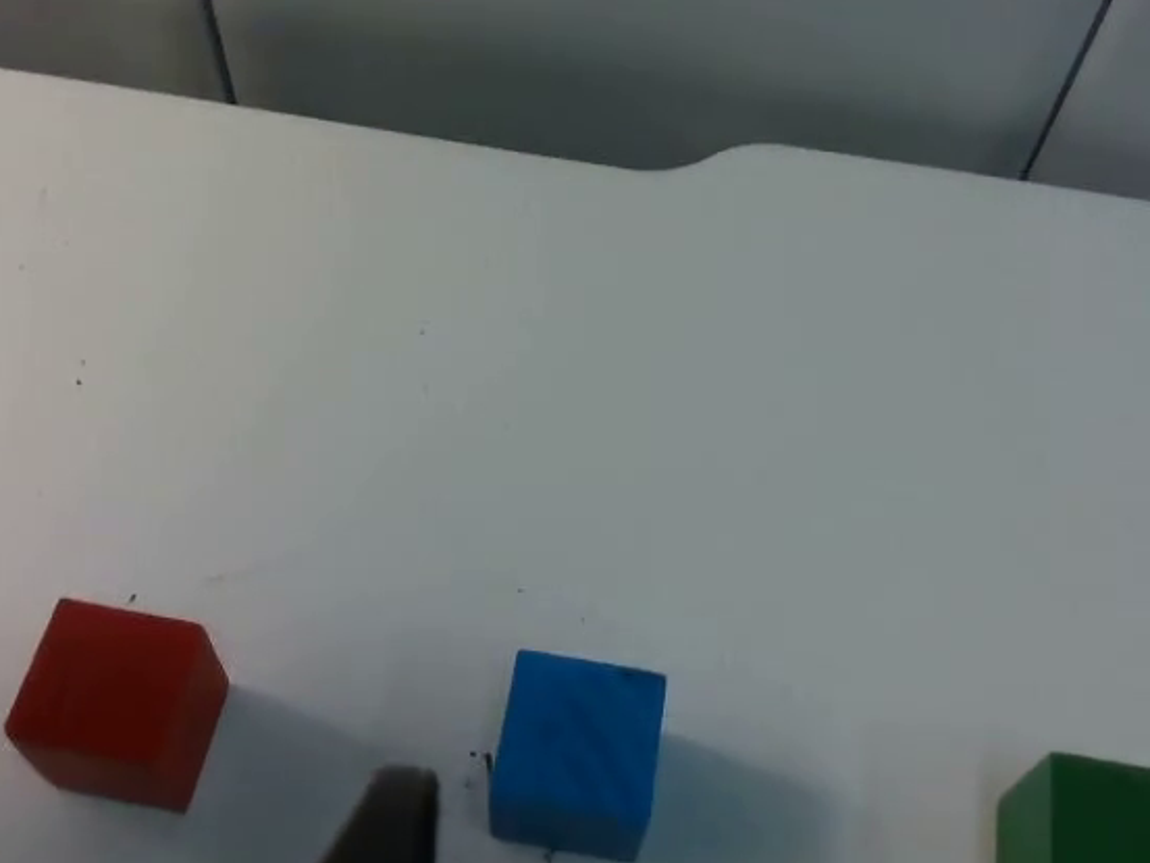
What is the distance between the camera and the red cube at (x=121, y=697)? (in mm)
About 401 mm.
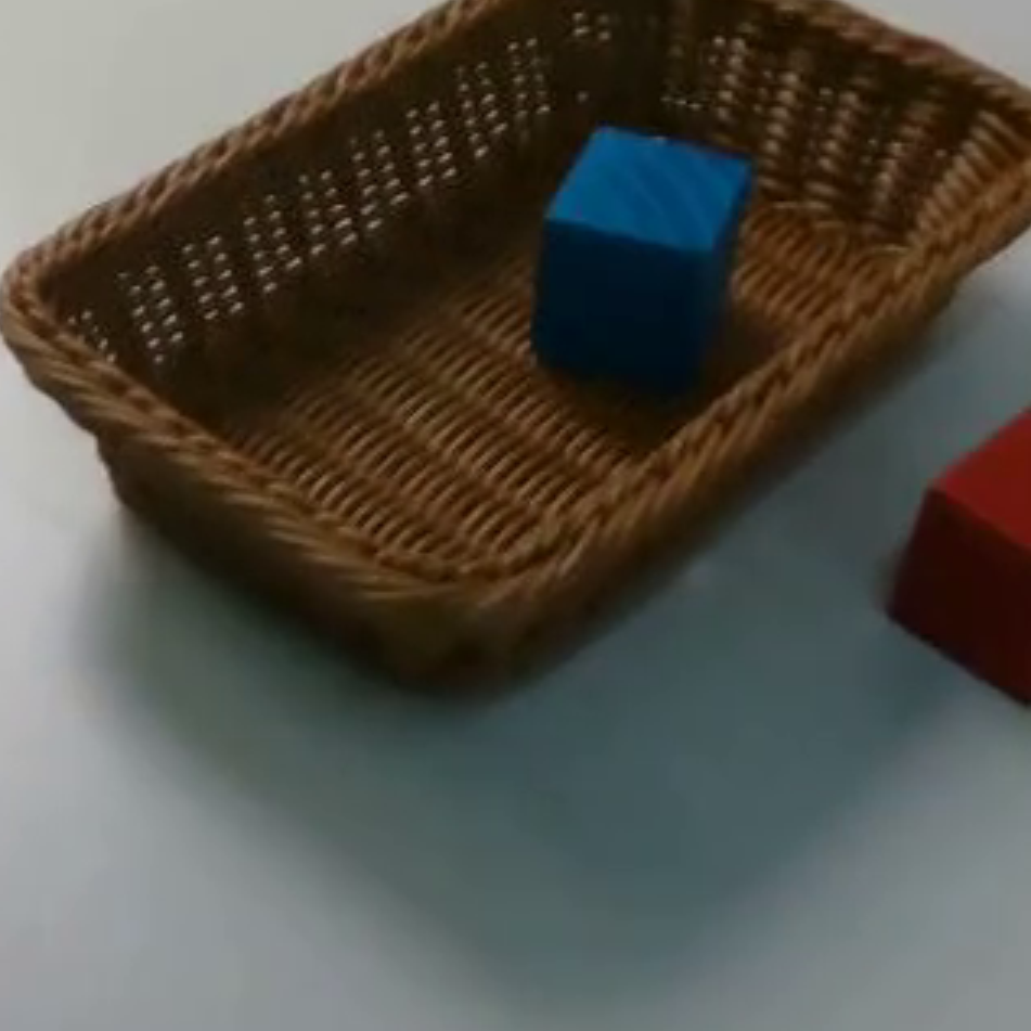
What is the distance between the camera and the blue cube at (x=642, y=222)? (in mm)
About 570 mm.
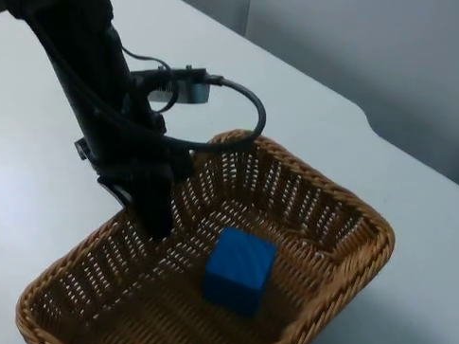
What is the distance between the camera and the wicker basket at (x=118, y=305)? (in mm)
About 533 mm.
